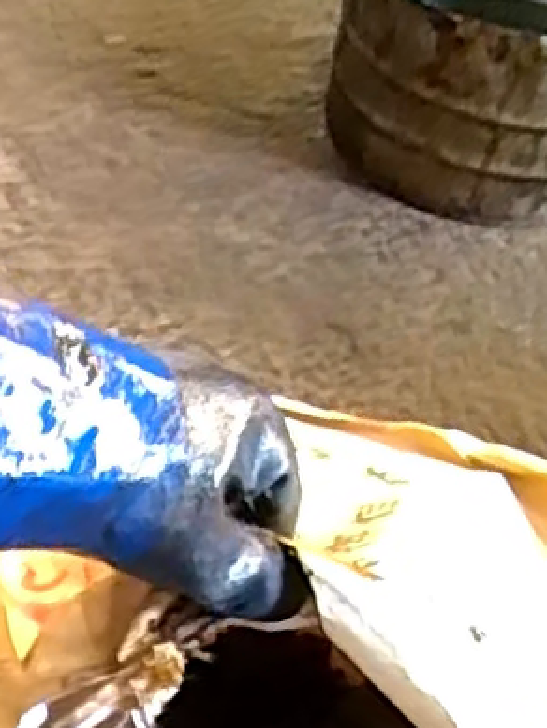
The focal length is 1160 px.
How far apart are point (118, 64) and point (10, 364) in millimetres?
719

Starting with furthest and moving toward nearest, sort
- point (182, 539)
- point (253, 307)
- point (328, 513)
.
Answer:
point (253, 307)
point (328, 513)
point (182, 539)

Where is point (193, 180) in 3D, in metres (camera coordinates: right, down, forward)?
(-0.063, -0.140, 0.922)

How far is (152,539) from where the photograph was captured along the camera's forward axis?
0.361 meters

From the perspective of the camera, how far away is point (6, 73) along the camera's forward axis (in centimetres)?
98.3

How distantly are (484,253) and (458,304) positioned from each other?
2.46 inches

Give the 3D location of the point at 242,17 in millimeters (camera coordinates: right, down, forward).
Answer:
(-29, -304, 1082)

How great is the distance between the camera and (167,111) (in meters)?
0.975

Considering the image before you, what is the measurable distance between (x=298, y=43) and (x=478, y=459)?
0.522 metres

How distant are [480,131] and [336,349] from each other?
0.190 m

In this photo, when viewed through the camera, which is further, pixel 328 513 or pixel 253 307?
pixel 253 307

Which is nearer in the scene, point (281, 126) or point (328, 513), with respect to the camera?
point (328, 513)

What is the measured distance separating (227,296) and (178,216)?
0.310 ft

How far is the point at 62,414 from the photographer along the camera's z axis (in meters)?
0.344

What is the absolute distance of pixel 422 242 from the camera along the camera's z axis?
900 millimetres

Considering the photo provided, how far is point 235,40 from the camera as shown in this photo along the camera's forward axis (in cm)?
105.6

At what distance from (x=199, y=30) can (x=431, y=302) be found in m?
0.371

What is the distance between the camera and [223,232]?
2.888 ft

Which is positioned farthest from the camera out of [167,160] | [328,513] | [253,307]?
[167,160]

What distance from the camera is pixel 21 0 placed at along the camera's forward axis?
3.494 feet

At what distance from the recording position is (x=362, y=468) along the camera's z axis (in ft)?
2.000

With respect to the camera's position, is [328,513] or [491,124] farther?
[491,124]

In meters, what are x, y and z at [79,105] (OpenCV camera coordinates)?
(-0.157, -0.205, 0.960)
